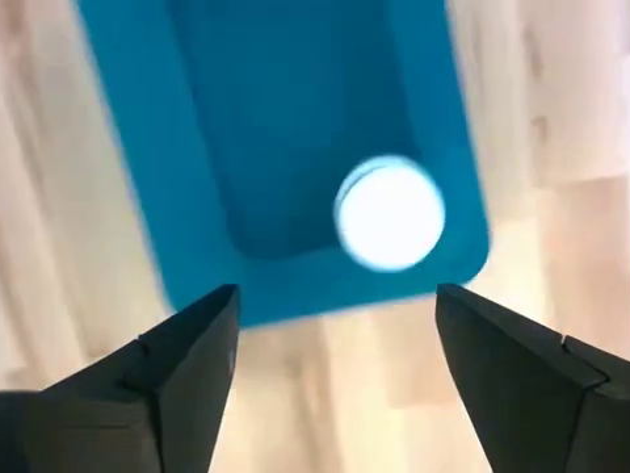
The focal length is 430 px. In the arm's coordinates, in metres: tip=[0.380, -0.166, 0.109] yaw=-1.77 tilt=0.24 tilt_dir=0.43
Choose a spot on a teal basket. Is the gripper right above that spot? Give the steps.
Teal basket: at (218, 145)
Where the gripper would land: (355, 268)
Gap right in the picture ~ -0.074 m
Gap up in the picture ~ 0.047 m
Picture right, in the arm's axes = (cos(yaw), sin(yaw)) = (cos(-1.77), sin(-1.77)) = (-0.198, -0.980)
Picture up, in the arm's axes = (-sin(yaw), cos(yaw)) = (0.980, -0.198)
Move = gap right * picture right + gap up * picture up = -0.074 * (-0.198, -0.980) + 0.047 * (0.980, -0.198) = (0.061, 0.063) m
Goal = tip + move = (0.380, -0.166) + (0.061, 0.063) = (0.441, -0.103) m
Length of the move = sqrt(0.061**2 + 0.063**2) = 0.088 m
Lined up (within 0.02 m)? 0.088 >= 0.02, so no
